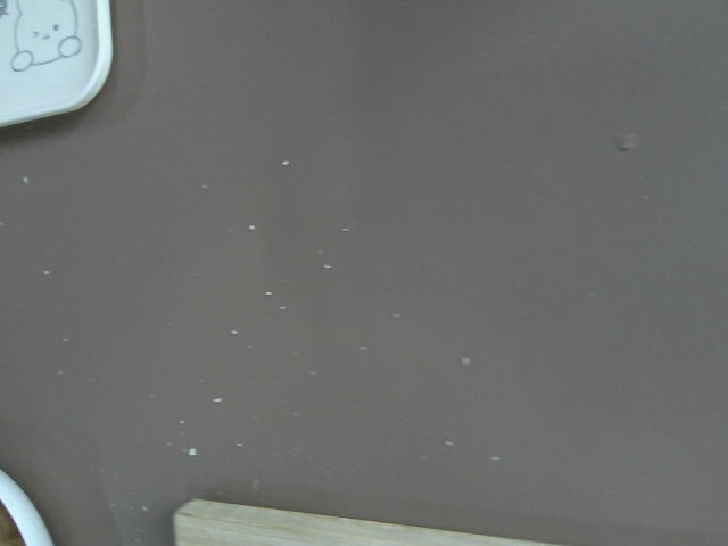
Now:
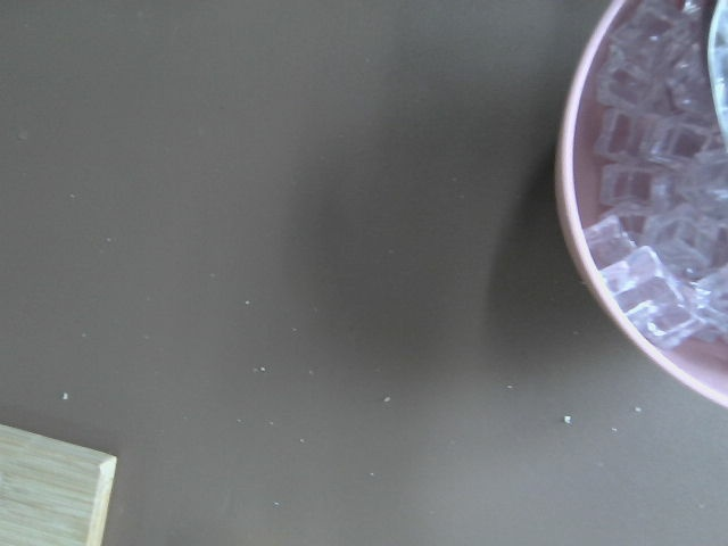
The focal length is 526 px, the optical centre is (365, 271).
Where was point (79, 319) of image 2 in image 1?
out of view
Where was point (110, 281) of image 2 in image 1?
out of view
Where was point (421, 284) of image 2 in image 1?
out of view
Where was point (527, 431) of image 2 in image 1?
out of view
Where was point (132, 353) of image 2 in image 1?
out of view
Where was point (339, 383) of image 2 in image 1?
out of view
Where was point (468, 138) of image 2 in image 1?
out of view
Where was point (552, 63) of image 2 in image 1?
out of view
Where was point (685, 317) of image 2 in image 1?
out of view
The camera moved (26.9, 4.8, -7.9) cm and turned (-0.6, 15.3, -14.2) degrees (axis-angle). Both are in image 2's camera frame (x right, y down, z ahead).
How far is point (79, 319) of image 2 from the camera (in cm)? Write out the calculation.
Match in image 1: out of view, so can't triangulate
Depth ≈ 31.8 cm
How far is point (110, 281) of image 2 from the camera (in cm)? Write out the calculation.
Match in image 1: out of view, so can't triangulate
Depth ≈ 31.6 cm
